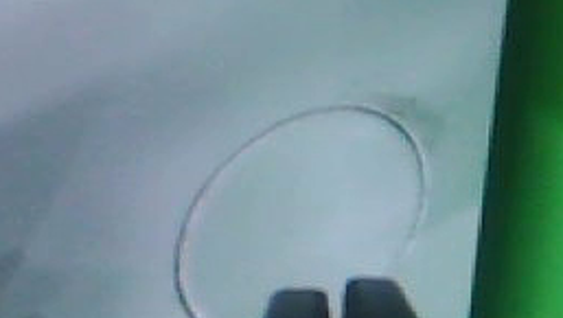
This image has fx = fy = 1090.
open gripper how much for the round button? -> 34 millimetres
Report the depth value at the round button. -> 134 millimetres
